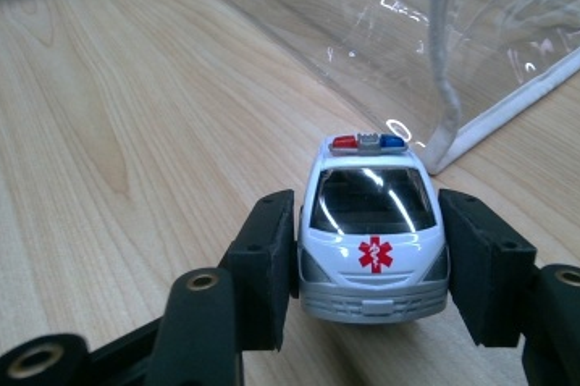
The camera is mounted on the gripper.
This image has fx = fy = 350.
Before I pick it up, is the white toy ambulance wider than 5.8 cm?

no

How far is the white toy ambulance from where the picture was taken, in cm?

8.0

